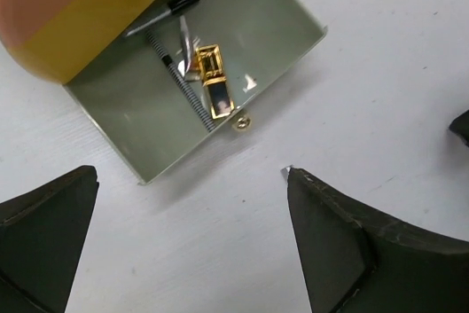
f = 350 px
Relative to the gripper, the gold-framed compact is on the right.
